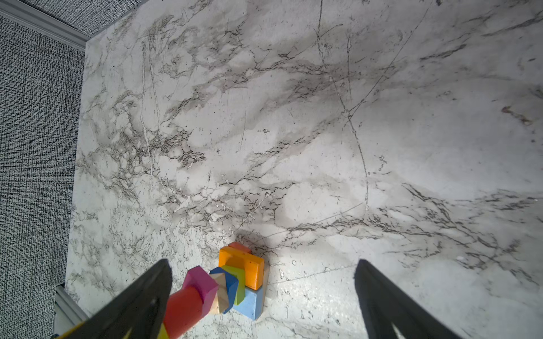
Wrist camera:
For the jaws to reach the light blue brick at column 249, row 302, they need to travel 1cm left, 14cm down and 6cm forward.
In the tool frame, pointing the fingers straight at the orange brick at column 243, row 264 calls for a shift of 2cm left and 11cm down.
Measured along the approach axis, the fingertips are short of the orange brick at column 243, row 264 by 9cm.
